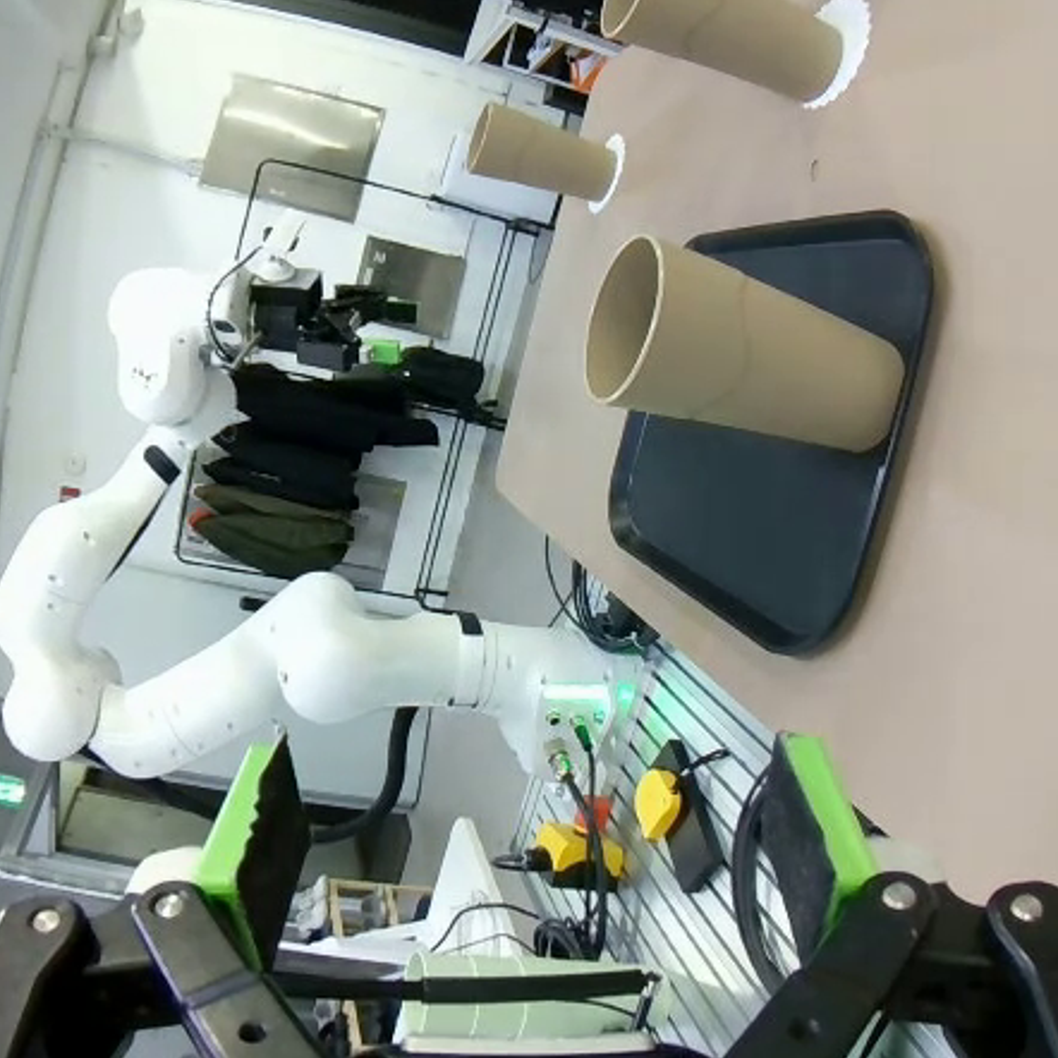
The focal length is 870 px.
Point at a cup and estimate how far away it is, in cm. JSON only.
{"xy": [690, 338], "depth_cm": 38.1}
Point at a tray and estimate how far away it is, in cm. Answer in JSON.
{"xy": [755, 523], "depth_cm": 55.3}
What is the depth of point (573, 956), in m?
0.866
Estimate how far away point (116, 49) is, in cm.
378.3
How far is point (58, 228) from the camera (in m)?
3.884
